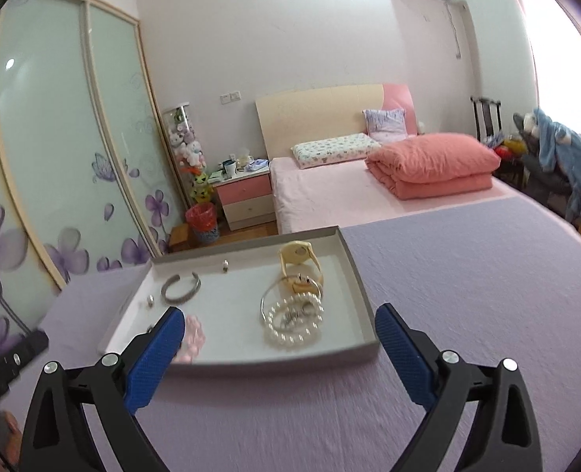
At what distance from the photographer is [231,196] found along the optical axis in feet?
6.342

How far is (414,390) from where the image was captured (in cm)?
6.5

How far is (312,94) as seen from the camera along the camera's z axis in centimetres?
184.9

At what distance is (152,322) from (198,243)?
175.3 cm

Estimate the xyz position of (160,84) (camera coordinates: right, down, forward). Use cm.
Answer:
(-116.5, -139.7, 165.7)

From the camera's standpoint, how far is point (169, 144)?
1959 mm

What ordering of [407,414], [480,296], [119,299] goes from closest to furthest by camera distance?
[407,414]
[480,296]
[119,299]

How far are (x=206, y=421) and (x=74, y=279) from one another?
56.0cm

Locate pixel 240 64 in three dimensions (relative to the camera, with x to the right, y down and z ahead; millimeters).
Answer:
(-414, -1497, 1695)

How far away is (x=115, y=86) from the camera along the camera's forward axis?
1.122 m

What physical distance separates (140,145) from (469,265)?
1973mm

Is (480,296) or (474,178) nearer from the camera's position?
(480,296)

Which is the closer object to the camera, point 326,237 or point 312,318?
point 312,318

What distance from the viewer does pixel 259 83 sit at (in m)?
1.806

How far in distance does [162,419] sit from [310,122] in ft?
7.119

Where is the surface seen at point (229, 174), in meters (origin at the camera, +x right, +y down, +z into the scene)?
(-0.503, -0.508, 1.916)

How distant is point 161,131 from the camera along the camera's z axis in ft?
6.021

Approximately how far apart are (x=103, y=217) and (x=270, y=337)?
1.294 meters

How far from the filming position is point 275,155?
2.066m

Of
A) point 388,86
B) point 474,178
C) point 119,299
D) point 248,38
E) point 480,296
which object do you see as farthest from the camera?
point 388,86

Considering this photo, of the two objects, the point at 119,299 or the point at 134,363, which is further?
the point at 119,299

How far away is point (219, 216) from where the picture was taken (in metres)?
2.152

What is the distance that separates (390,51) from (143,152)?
7.837ft
